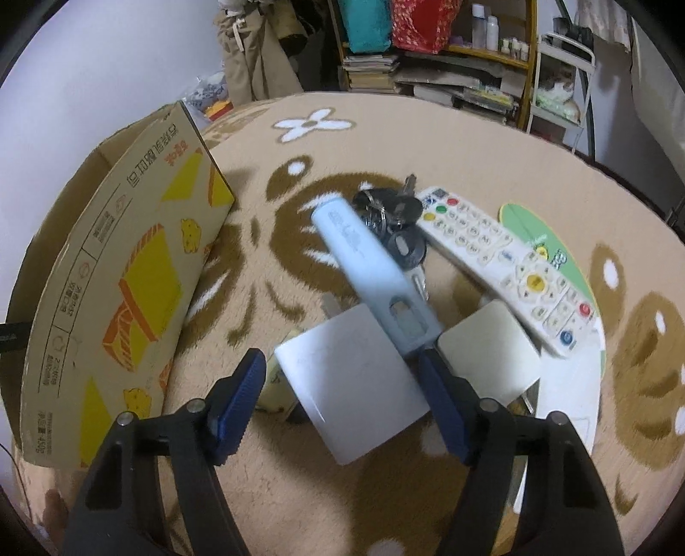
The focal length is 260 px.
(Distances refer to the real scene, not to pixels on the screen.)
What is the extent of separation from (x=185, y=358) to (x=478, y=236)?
0.697 ft

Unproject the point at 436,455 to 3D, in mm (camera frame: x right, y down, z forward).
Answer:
(50, 90, 110)

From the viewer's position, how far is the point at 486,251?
13.6 centimetres

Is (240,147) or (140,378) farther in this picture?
(240,147)

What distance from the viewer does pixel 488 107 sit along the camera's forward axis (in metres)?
0.662

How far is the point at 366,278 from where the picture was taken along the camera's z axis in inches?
5.57

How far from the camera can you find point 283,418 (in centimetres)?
13.1

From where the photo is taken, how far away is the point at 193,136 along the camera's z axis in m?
0.153

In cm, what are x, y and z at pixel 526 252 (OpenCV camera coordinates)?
(11.1, -1.9, 12.8)

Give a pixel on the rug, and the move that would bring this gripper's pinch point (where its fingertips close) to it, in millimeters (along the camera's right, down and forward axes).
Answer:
[471,146], offset (134, -179, 92)

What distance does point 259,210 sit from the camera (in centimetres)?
21.2

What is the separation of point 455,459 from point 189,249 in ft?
0.723

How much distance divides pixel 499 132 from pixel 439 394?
309mm

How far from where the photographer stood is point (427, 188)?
0.195 meters

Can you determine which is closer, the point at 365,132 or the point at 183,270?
the point at 183,270

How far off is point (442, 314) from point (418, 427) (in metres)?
0.066

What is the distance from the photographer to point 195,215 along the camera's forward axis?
17.7cm

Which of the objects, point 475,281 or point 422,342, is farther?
point 475,281

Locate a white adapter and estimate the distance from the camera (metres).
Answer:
[351, 381], 0.108 metres
